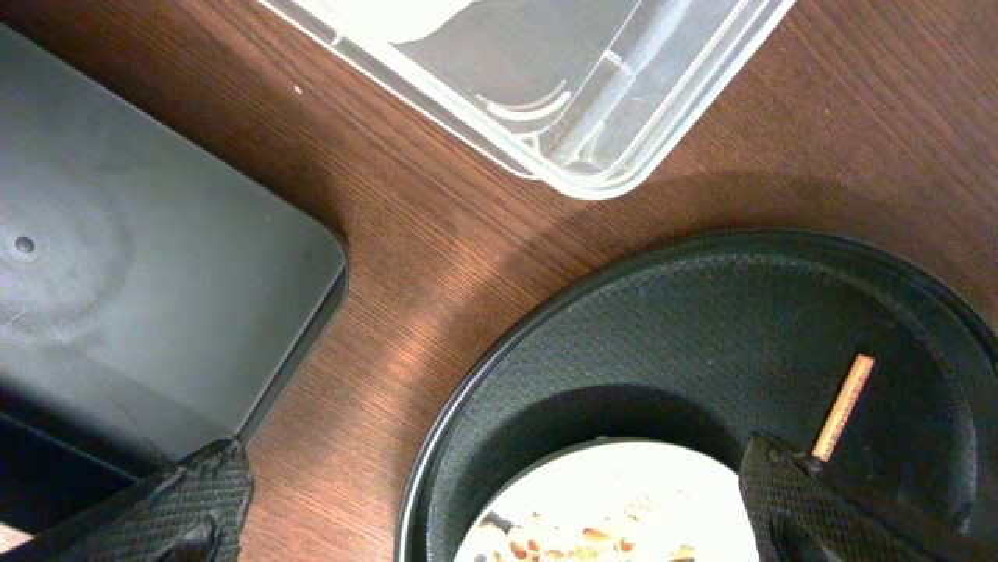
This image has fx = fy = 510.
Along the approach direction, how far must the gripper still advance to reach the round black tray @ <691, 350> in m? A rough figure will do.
0.16m
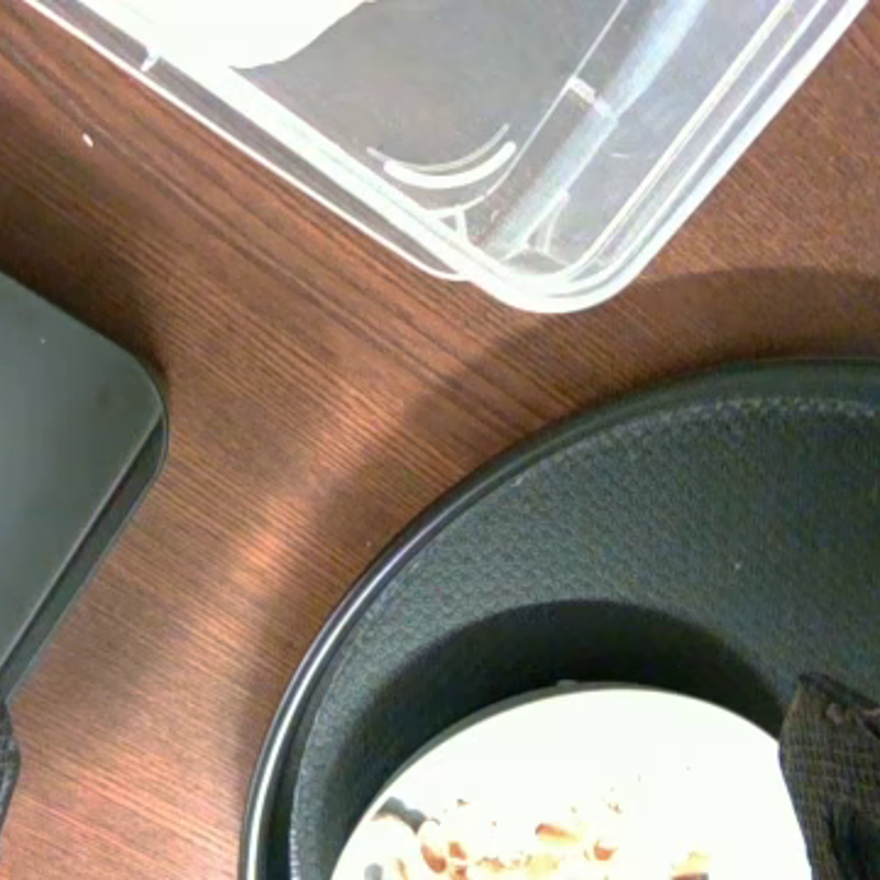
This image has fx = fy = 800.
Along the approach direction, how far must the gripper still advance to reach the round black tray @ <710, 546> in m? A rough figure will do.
0.16m
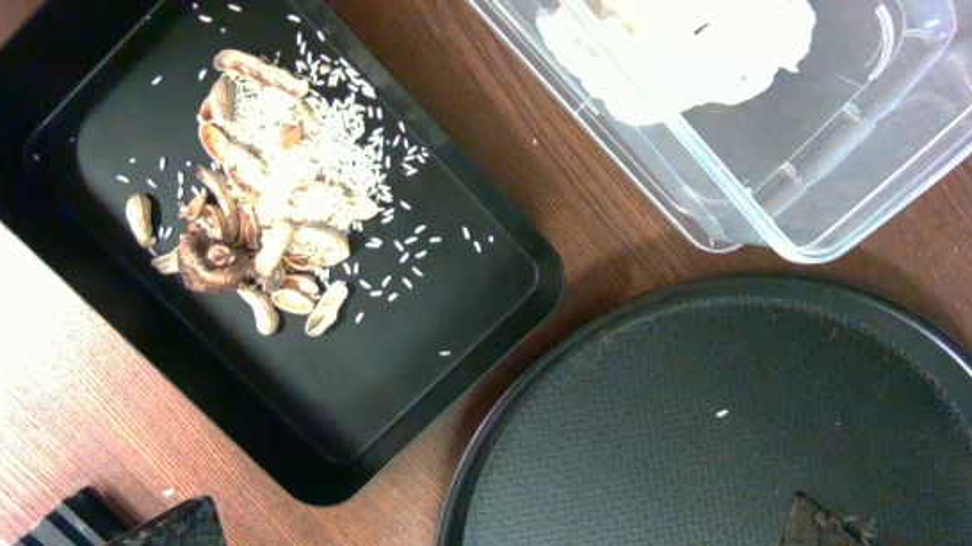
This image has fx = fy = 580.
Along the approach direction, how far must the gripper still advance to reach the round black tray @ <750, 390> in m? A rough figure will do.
0.22m
